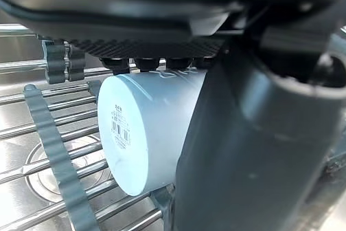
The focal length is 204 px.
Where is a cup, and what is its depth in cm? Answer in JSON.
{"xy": [143, 137], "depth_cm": 8.2}
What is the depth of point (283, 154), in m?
0.055
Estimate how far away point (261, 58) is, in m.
0.047
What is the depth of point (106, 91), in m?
0.102
